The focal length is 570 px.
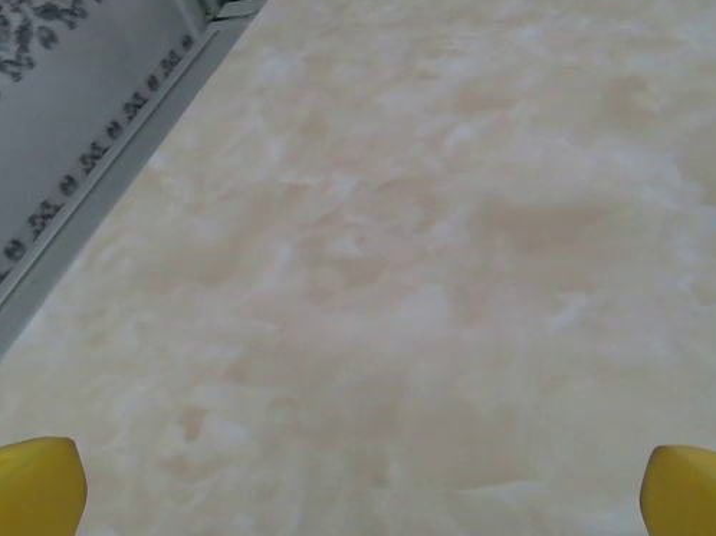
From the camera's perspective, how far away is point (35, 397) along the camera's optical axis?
0.744 feet

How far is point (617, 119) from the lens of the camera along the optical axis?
0.783 ft

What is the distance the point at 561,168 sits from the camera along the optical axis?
22.9 cm

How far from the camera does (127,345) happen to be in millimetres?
231

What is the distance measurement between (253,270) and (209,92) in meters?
0.159

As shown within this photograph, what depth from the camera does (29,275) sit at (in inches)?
12.02

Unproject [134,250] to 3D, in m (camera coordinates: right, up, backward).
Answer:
(-0.106, 0.008, -0.269)

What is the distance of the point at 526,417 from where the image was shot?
0.557 ft

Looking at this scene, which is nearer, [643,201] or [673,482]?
[673,482]

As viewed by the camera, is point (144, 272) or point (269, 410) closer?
point (269, 410)

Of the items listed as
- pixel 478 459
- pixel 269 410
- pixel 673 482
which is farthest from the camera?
pixel 269 410

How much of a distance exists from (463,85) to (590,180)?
0.301ft

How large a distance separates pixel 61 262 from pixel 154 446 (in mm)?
150

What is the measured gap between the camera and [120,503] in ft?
0.614

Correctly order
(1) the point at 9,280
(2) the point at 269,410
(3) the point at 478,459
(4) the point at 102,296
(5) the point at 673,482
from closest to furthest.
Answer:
(5) the point at 673,482 < (3) the point at 478,459 < (2) the point at 269,410 < (4) the point at 102,296 < (1) the point at 9,280

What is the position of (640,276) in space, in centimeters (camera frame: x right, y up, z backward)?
(9.5, -0.3, -19.0)

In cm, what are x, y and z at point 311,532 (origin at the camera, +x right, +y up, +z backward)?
(-1.4, -7.7, -16.5)

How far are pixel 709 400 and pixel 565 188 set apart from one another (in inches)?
3.73

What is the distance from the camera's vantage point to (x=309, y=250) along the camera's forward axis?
238 millimetres

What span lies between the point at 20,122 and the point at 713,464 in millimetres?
402

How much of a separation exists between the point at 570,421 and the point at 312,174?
0.161m

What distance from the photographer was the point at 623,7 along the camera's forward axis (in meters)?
0.288
